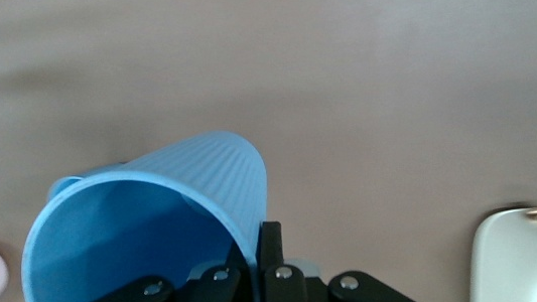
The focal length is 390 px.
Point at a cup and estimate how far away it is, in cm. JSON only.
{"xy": [163, 213], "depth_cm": 21.4}
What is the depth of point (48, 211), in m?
0.14
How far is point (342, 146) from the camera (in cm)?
57.0
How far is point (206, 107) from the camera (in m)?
0.59
